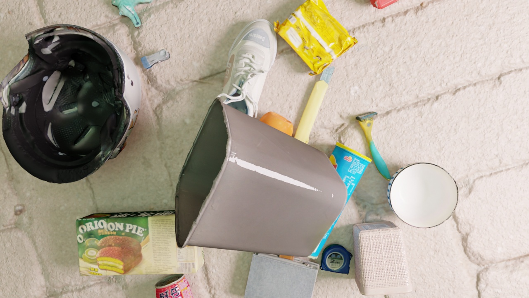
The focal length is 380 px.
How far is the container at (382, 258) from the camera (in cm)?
69.4
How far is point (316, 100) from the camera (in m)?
0.715
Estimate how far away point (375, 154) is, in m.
0.698
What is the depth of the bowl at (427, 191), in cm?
69.0
